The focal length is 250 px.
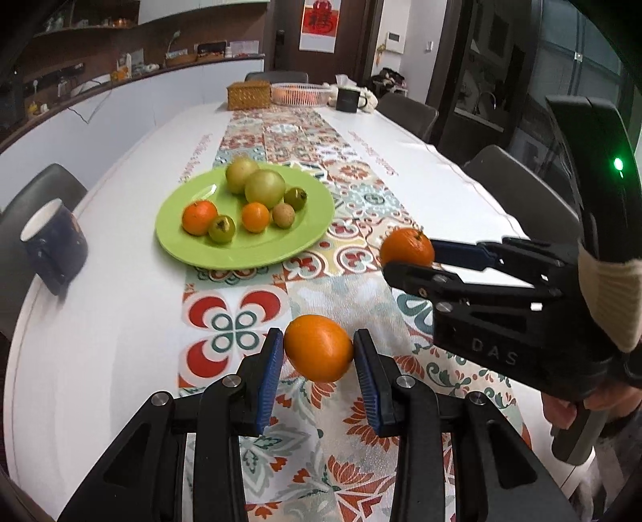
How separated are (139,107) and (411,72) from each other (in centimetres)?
218.1

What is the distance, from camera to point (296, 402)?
160 mm

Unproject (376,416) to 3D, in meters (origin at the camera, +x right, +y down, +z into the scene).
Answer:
(0.018, 0.045, 0.067)

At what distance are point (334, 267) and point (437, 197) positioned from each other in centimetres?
27.7

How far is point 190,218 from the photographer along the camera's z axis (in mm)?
233

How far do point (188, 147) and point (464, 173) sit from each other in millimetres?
679

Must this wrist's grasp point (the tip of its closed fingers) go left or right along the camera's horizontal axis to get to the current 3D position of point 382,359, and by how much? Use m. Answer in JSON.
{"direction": "right", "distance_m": 0.026}

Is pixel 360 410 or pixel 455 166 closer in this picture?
pixel 360 410

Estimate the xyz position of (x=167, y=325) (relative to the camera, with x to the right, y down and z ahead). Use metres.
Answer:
(-0.133, 0.047, 0.186)

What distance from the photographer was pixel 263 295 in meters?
0.219

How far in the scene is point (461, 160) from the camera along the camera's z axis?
1.918 metres

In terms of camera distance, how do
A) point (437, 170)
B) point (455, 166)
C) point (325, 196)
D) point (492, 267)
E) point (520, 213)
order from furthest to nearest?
point (455, 166)
point (437, 170)
point (520, 213)
point (325, 196)
point (492, 267)

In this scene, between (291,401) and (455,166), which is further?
(455,166)

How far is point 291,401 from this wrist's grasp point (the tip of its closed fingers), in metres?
0.068

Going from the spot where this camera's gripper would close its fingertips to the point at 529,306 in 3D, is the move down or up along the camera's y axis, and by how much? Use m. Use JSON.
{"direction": "up", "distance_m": 0.020}

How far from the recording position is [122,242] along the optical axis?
9.62 inches

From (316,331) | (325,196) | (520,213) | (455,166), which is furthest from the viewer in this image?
(455,166)

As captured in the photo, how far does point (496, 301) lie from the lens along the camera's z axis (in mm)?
90

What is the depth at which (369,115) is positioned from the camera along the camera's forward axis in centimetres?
82.9

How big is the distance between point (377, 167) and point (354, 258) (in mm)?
270

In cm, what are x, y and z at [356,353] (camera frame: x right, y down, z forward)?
(1.8, 3.7, 10.8)

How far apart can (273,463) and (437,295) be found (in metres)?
0.148

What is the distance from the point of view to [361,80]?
1796 mm

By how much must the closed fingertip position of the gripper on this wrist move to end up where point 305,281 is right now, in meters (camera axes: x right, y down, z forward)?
(-0.011, -0.027, 0.104)

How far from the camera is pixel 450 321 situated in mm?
85

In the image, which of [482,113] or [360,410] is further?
[482,113]

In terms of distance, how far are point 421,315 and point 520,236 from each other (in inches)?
13.98
